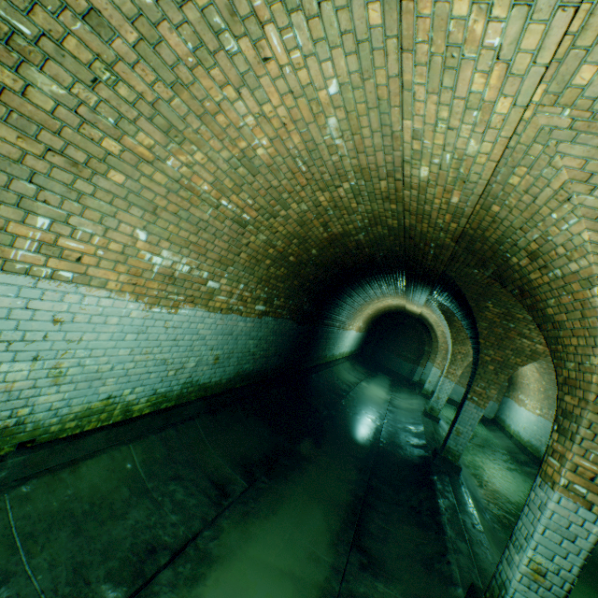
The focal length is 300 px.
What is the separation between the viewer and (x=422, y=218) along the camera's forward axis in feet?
13.7

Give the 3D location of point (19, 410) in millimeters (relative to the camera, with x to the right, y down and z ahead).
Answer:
(-2444, 975, 2611)

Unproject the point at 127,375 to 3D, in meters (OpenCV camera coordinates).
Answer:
(-2.02, 0.90, 3.53)

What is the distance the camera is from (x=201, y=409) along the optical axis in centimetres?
516

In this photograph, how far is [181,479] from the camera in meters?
3.96

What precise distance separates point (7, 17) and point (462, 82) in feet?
8.25

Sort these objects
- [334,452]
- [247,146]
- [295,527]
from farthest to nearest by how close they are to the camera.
[334,452]
[295,527]
[247,146]

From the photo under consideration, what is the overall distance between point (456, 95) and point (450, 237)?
8.92 ft

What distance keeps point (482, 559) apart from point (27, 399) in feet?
21.1

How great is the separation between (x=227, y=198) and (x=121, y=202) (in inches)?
43.6

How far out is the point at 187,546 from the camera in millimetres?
3307

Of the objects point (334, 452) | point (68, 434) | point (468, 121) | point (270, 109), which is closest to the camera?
point (468, 121)

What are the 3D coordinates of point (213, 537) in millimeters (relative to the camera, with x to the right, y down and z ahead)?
(-1020, 2849, 3568)

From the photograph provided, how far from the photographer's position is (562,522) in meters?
3.07

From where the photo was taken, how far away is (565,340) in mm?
3445

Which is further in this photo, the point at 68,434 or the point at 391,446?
the point at 391,446

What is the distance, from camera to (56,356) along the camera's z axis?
2701mm

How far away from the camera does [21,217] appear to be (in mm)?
2051

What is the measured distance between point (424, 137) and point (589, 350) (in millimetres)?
2708

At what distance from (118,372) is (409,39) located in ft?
13.0

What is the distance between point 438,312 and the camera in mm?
12180

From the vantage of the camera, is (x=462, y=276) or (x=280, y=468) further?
(x=462, y=276)
